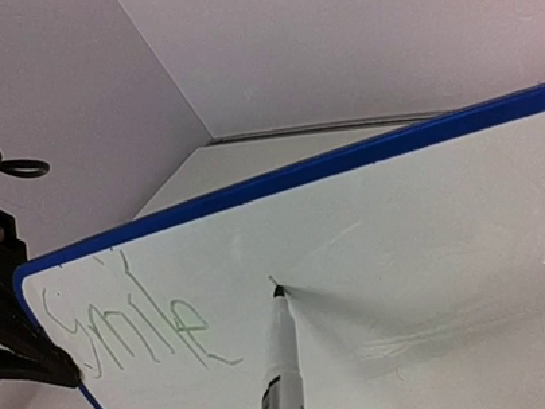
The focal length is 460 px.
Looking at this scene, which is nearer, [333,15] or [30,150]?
[333,15]

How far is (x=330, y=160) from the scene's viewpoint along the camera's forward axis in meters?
0.123

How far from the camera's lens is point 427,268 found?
0.420 feet

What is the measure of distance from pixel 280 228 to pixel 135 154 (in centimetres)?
71.8

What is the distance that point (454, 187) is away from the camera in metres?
0.116

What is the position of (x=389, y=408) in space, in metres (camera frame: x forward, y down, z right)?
(0.155, 0.075, 0.043)

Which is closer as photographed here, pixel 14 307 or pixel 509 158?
pixel 509 158

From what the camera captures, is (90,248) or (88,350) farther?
(88,350)

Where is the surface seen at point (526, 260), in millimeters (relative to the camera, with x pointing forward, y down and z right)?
(117, 15, 72)

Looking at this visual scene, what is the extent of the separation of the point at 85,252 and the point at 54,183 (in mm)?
606

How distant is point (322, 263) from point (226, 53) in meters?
0.642

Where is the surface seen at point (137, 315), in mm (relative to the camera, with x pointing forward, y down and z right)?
(174, 43, -53)

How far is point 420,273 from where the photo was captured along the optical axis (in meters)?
0.129

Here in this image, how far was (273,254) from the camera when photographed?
0.142 meters

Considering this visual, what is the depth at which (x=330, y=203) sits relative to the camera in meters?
0.129

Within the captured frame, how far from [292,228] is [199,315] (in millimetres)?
54

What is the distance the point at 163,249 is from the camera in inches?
6.07

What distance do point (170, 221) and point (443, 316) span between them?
0.301ft

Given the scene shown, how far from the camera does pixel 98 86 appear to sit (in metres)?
0.750

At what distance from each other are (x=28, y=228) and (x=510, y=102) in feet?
2.379

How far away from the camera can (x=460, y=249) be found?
0.122 metres

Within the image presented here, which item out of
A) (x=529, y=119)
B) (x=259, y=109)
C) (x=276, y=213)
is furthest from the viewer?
(x=259, y=109)

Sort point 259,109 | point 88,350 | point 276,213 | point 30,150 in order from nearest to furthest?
1. point 276,213
2. point 88,350
3. point 30,150
4. point 259,109
